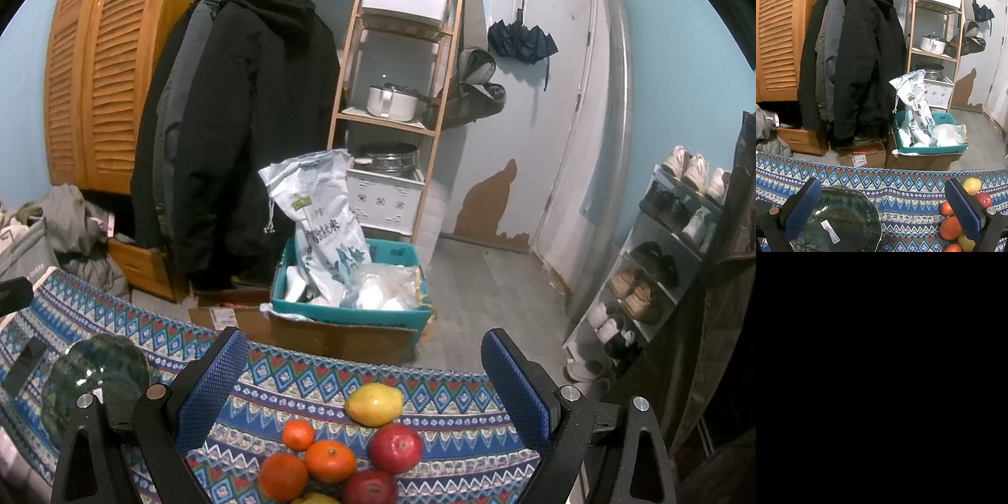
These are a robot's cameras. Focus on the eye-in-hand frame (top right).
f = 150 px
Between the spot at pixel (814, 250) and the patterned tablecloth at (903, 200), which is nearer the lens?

The spot at pixel (814, 250), by the look of it.

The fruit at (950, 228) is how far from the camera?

Roughly 11.0 inches.

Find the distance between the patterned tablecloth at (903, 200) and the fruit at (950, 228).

Looks like 6.3 inches.

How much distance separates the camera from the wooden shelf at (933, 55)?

Its depth is about 28.8 inches.

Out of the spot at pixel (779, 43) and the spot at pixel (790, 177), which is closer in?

The spot at pixel (790, 177).

